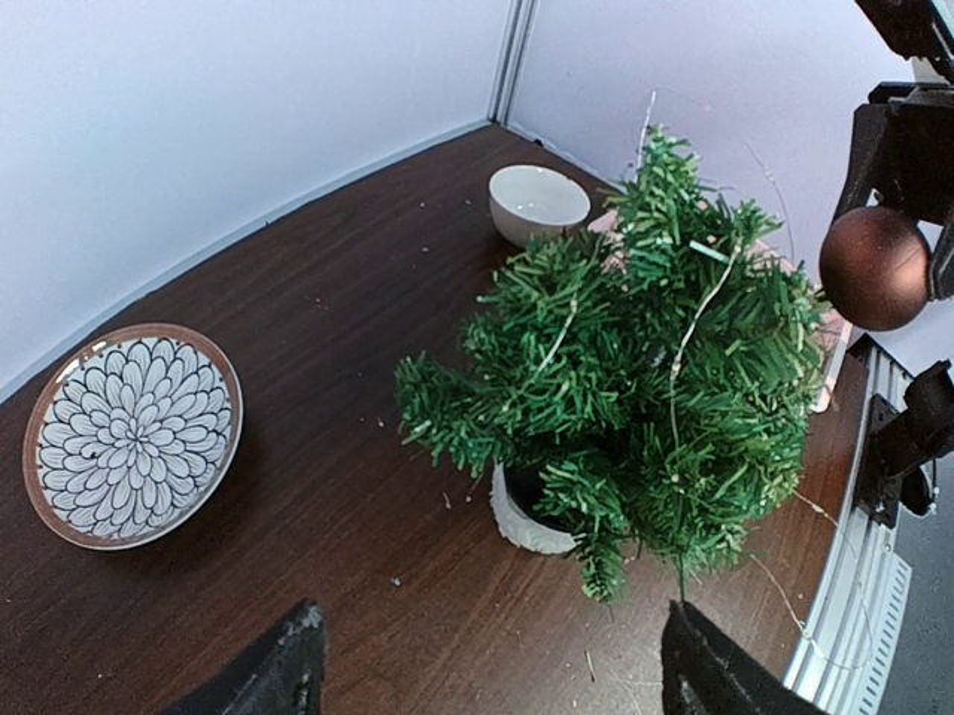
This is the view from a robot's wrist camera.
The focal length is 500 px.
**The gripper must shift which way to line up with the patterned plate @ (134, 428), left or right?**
From what I can see, left.

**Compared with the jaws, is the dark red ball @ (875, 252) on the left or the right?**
I'm going with right.

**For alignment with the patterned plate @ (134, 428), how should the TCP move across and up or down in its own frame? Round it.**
Move the gripper 30 centimeters to the left and 10 centimeters down.

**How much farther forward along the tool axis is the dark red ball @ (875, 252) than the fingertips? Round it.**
Close to 8 centimeters.

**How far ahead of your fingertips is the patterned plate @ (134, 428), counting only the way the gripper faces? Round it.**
23 centimeters along the approach axis.

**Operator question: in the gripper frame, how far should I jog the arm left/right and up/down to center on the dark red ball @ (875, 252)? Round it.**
The in-plane displacement from the gripper axis to the dark red ball @ (875, 252) amounts to 13 centimeters to the right and 7 centimeters up.

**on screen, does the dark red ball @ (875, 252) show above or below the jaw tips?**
The dark red ball @ (875, 252) appears above the jaw tips in the photo.

